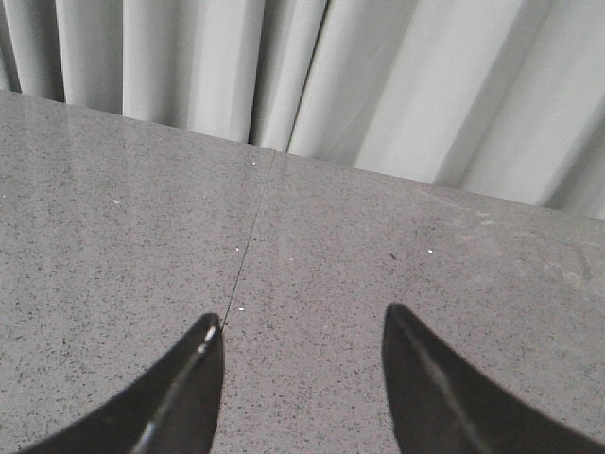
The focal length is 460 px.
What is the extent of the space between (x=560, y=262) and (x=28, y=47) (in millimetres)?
757

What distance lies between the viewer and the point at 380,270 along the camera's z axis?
0.520 meters

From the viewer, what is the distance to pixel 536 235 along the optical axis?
2.098 ft

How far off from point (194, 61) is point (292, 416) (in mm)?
482

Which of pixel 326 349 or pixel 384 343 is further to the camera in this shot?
pixel 326 349

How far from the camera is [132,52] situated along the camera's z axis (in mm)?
619

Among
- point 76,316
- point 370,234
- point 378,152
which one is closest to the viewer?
point 76,316

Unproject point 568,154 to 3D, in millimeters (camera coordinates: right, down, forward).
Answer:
(380, -87, 665)

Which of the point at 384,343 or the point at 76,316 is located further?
the point at 76,316

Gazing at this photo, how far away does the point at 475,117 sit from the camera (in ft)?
2.141

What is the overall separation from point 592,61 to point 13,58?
0.776m

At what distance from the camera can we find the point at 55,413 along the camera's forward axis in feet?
1.083

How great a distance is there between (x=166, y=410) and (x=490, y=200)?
0.693 metres

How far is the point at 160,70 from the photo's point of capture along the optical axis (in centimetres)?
64.5

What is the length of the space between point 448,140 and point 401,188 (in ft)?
0.308

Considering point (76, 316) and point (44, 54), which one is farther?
point (44, 54)

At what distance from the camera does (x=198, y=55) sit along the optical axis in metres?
0.631

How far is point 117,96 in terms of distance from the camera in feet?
2.300

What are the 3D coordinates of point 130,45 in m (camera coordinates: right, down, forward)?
(-0.221, -0.222, 0.613)

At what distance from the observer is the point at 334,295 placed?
0.475 m

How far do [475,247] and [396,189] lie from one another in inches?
5.33

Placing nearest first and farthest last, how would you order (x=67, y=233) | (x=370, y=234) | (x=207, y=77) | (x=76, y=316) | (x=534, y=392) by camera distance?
(x=76, y=316), (x=534, y=392), (x=67, y=233), (x=370, y=234), (x=207, y=77)

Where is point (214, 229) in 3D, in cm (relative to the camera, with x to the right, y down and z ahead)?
(-9.5, 1.5, 51.9)
